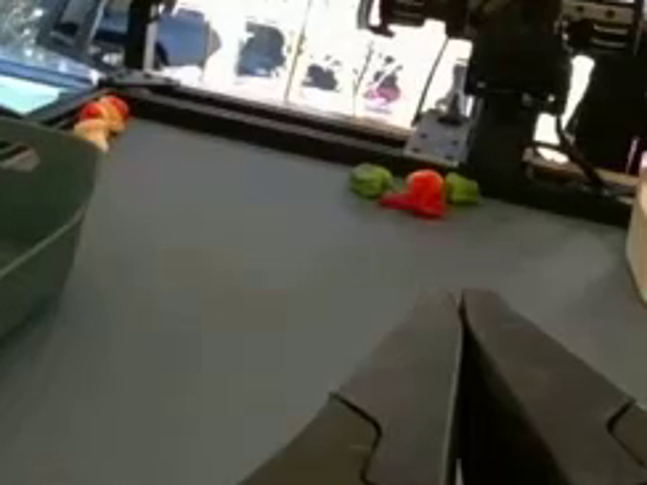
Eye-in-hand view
From where the camera stands, is the point at (197, 303) or the point at (186, 162) closer?
a) the point at (197, 303)
b) the point at (186, 162)
a

how far is it the point at (338, 250) to the point at (186, 162)
a) 1.8 inches
b) 3.6 inches
c) 14.4 inches
d) 7.2 inches
d

How far back from the lens is the point at (505, 155)?
a) 249.4 inches
b) 28.9 inches
c) 59.3 inches
d) 121.7 inches
b

